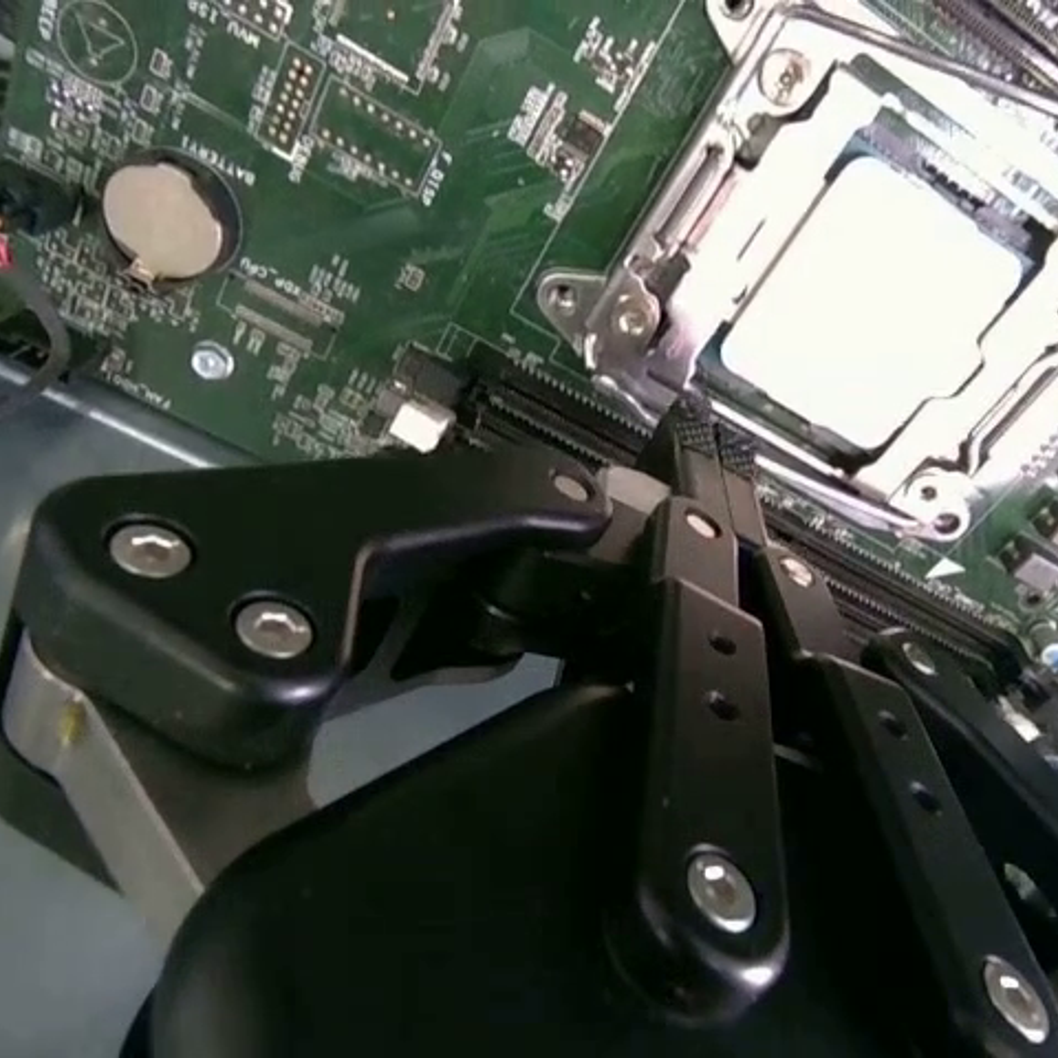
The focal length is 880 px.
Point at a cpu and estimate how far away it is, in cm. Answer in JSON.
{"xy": [876, 311], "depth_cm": 15.4}
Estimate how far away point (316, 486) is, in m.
0.090
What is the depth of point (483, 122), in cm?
14.6
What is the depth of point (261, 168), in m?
0.150
